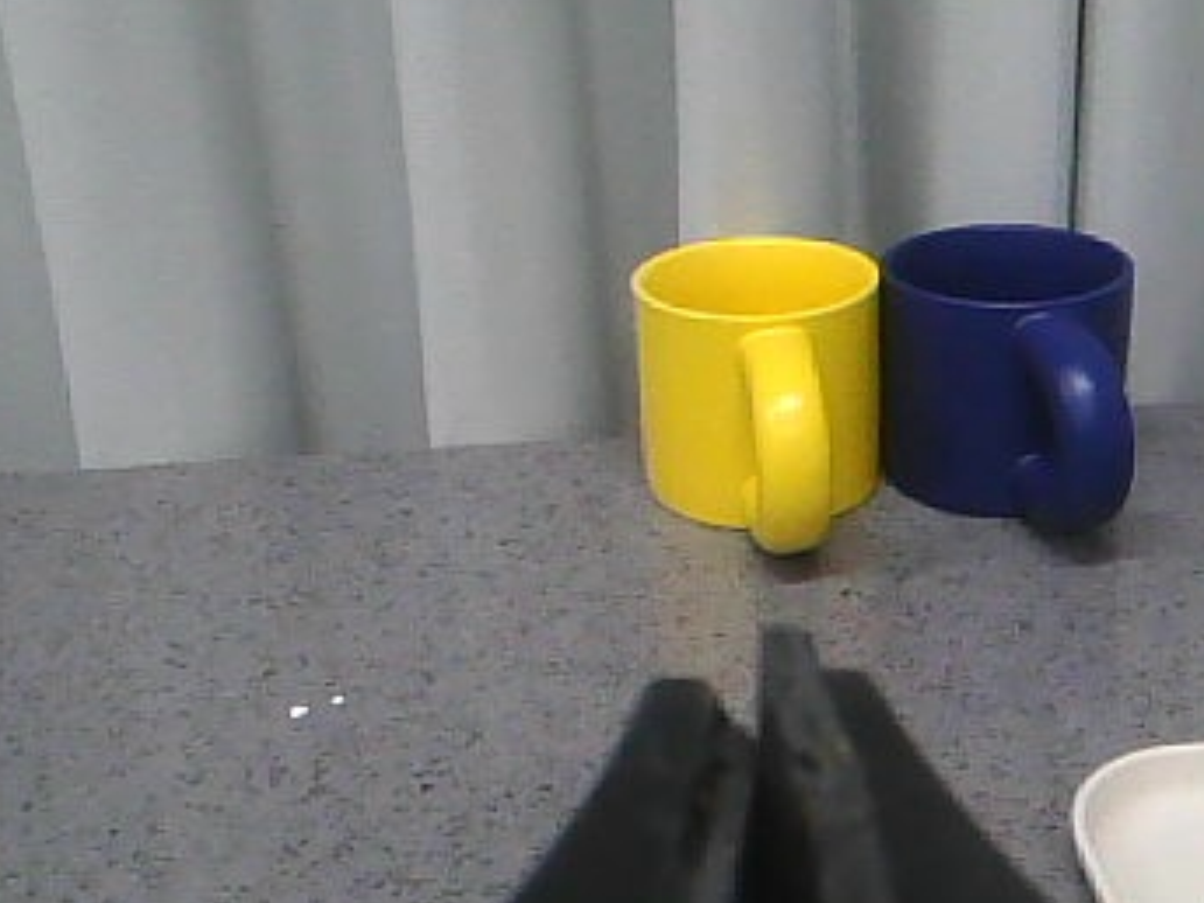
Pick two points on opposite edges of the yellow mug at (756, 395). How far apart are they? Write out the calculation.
Physical size ~ 8.3 cm
Edge pixels: (642, 395), (876, 395)
Size in pixels = 876 - 642 = 234 px
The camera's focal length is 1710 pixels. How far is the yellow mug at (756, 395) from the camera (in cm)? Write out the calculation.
Distance from the camera = focal length * physical size / size in pixels = 1710 * 8.3 / 234 = 60.7 cm
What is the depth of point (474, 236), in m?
0.650
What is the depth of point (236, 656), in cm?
54.0
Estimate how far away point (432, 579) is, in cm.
57.9
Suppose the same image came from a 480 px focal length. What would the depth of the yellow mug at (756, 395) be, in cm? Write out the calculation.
Distance from the camera = focal length * physical size / size in pixels = 480 * 8.3 / 234 = 17.0 cm
